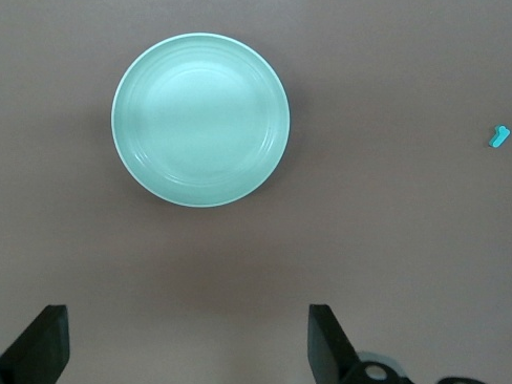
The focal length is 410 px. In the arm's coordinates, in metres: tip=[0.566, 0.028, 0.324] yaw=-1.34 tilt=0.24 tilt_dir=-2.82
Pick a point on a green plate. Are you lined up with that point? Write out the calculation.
Green plate: at (201, 107)
Where the gripper would land: (199, 122)
Offset right in the image ≈ 0.003 m
Offset up in the image ≈ 0.018 m
Image right, in the arm's axes = (cos(yaw), sin(yaw)) = (cos(-1.34), sin(-1.34)) = (0.229, -0.973)
Image up, in the arm's axes = (-sin(yaw), cos(yaw)) = (0.973, 0.229)
Move = offset right × image right + offset up × image up = 0.003 × (0.229, -0.973) + 0.018 × (0.973, 0.229) = (0.018, 0.001) m
New position = tip + move = (0.566, 0.028) + (0.018, 0.001) = (0.584, 0.029) m
Length of the move = √(0.018² + 0.001²) = 0.018 m
Lined up (within 0.02 m)? 0.018 < 0.02, so yes
